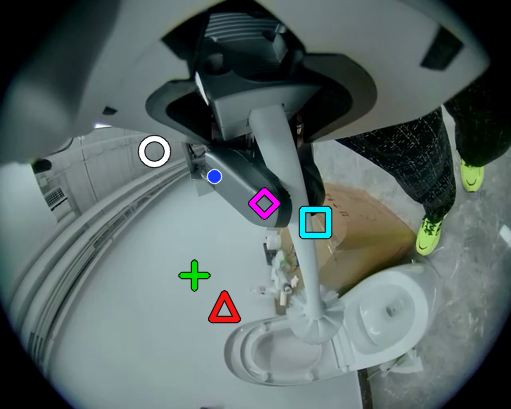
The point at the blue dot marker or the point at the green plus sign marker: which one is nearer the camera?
point at the blue dot marker
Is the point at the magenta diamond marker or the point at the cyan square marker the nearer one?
point at the magenta diamond marker
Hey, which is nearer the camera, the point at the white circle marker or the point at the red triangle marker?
point at the red triangle marker
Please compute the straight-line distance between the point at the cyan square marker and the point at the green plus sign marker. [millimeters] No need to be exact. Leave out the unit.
1054
